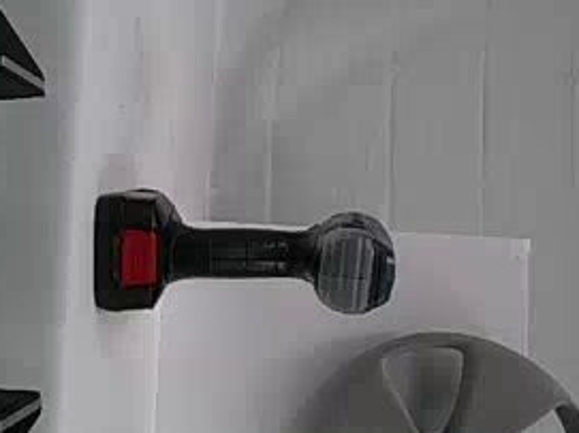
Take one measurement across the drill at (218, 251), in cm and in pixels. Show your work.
Actual size ~ 15.1 cm
Endpoints: (95, 249), (394, 255)
Apparent size = sqrt((394 - 95)**2 + (255 - 249)**2) = 299 px
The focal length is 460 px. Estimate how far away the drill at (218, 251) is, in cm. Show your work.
Depth = focal length * actual size / apparent size = 460 * 15.1 / 299 = 23.2 cm
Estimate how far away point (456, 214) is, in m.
1.116
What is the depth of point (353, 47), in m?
1.113
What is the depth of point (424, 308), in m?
0.504
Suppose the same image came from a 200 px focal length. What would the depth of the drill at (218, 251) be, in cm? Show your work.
Depth = focal length * actual size / apparent size = 200 * 15.1 / 299 = 10.1 cm
